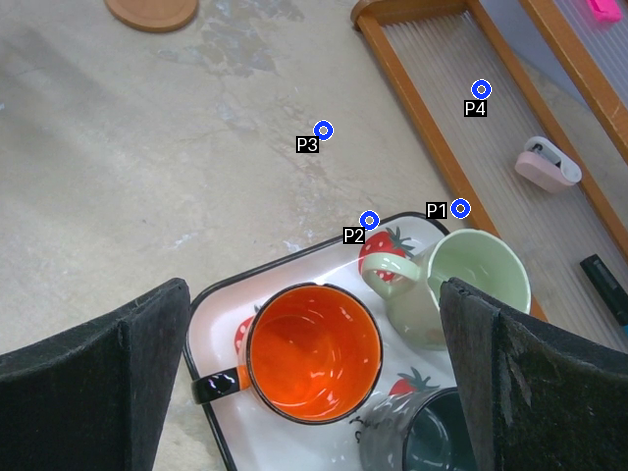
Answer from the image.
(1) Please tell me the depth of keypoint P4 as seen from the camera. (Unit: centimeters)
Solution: That's 50.9 centimetres.
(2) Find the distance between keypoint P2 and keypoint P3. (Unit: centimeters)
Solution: Straight line: 10.4 centimetres.
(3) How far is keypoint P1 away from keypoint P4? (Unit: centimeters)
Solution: It comes to 16.6 centimetres.
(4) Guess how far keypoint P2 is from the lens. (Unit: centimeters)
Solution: 41.1 centimetres from the camera.
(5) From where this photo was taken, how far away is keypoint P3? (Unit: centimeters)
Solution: Roughly 43.4 centimetres from the viewpoint.
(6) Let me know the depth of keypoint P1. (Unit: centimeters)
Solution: Its depth is about 44.6 centimetres.
